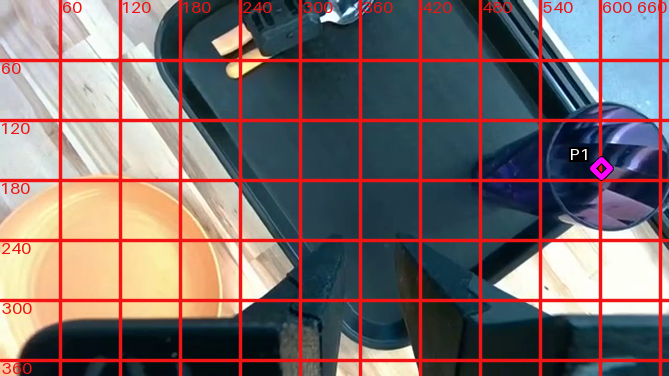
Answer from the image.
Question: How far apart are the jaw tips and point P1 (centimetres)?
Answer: 25.0 centimeters.

